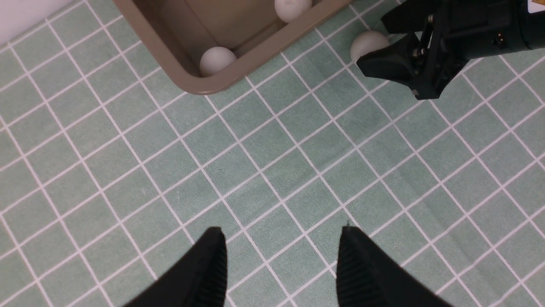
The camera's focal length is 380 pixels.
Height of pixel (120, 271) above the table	0.0 centimeters
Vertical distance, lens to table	38.4 centimeters
